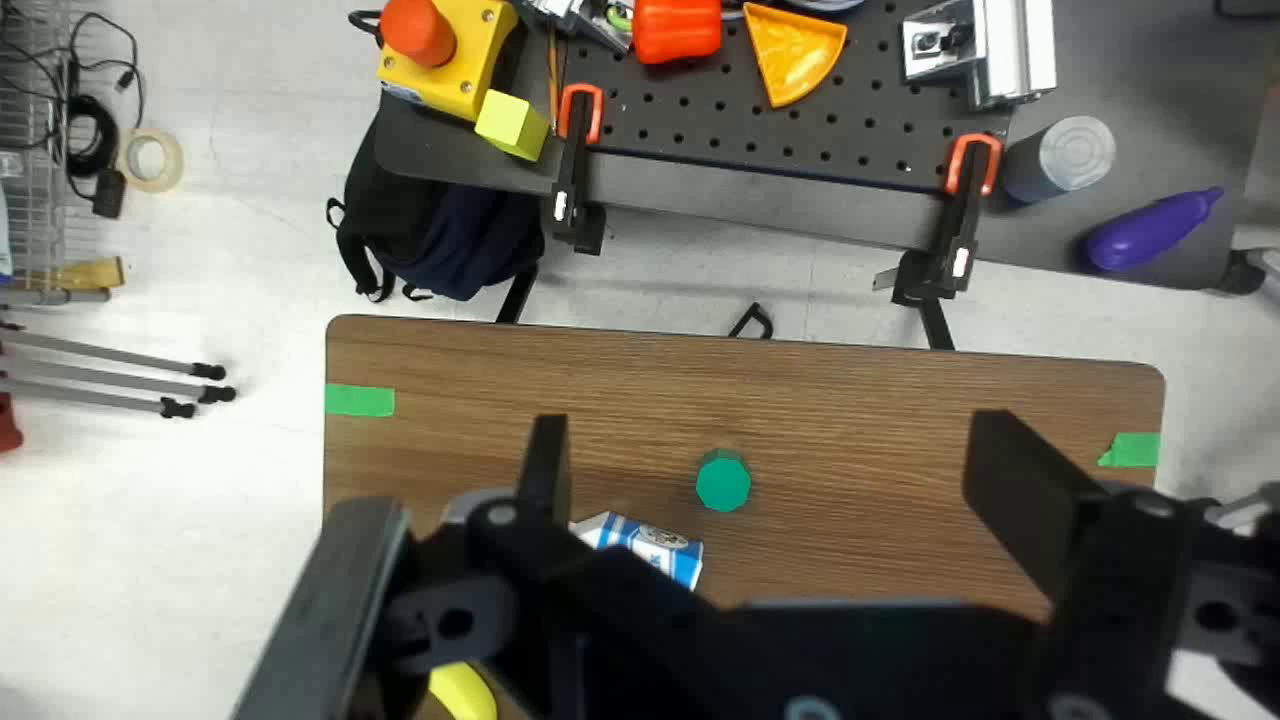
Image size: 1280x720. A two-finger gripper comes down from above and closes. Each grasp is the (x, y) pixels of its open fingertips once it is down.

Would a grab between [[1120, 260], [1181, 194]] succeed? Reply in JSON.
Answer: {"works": false, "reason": "too_narrow"}

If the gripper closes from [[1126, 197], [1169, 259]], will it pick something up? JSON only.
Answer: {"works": true}

